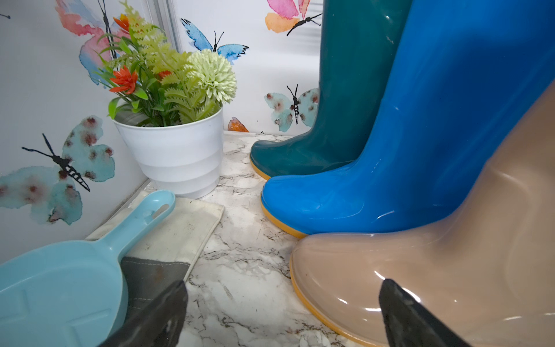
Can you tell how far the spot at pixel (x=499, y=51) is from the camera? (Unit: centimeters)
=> 13.6 cm
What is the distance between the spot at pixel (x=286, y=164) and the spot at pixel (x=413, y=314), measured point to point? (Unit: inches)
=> 9.6 in
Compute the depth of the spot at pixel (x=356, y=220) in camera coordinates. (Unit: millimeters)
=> 218 mm
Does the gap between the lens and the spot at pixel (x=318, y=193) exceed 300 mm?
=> no
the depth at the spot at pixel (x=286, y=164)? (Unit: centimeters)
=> 30.1 cm
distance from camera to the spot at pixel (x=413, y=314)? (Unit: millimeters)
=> 69 mm
